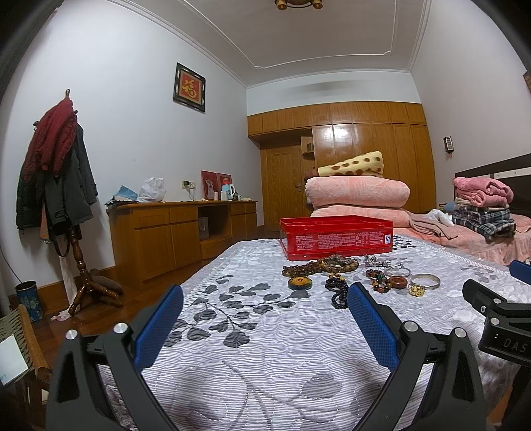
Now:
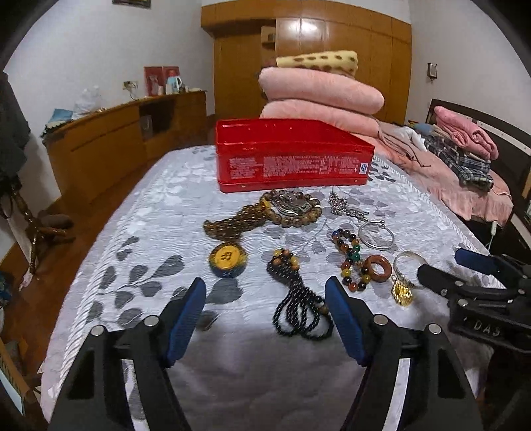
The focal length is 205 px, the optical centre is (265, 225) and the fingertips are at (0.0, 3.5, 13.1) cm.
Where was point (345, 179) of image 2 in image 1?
[375, 249]
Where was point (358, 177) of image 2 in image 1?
[385, 246]
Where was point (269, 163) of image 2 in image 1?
[322, 239]
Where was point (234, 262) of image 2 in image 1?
[304, 282]
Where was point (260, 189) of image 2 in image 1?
[316, 258]
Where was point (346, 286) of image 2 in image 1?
[375, 291]
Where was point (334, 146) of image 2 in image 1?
[364, 224]
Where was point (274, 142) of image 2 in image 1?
[324, 225]
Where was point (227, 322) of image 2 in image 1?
[302, 304]
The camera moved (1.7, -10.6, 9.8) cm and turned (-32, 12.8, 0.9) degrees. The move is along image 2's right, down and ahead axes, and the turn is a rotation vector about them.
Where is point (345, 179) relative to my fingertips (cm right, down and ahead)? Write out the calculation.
Same point in image 1: (375, 249)
Lens distortion: too large to triangulate
Depth ≈ 29.7 cm
Right of the camera ≈ 12.5 cm
Down from the camera ≈ -7.2 cm
From the fingertips = (right, down, depth) - fingertips = (12.5, -7.2, 29.7) - (0.0, 3.5, 13.1) = (12.5, -10.7, 16.6) cm
If I closed now, would that point be between the fingertips? no
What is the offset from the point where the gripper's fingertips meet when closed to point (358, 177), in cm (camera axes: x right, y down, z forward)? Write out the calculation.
Same point in image 1: (385, 246)
Lens distortion: too large to triangulate
Depth ≈ 30.0 cm
Right of the camera ≈ 15.1 cm
Down from the camera ≈ -7.8 cm
From the fingertips = (right, down, depth) - fingertips = (15.1, -7.8, 30.0) - (0.0, 3.5, 13.1) = (15.1, -11.3, 16.9) cm
If I closed now, would that point be between the fingertips? no
